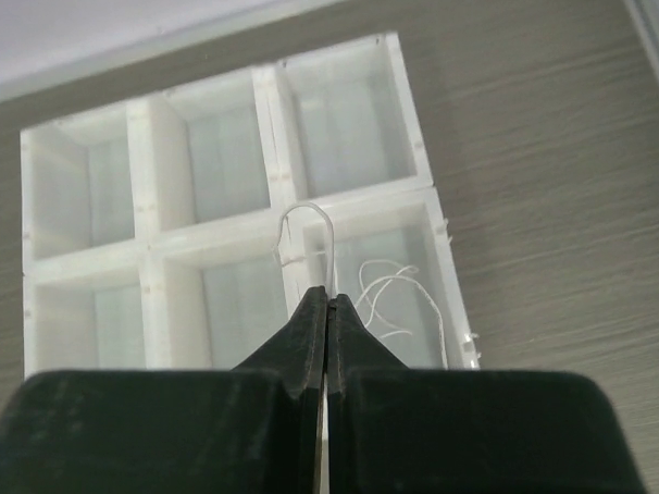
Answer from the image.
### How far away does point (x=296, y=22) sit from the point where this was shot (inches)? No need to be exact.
19 inches

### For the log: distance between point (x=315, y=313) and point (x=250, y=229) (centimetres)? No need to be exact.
24 centimetres

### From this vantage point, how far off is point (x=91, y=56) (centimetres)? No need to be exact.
51 centimetres

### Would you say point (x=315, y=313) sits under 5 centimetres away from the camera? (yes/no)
No

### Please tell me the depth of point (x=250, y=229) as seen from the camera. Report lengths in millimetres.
347 millimetres

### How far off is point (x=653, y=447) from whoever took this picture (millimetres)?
340 millimetres

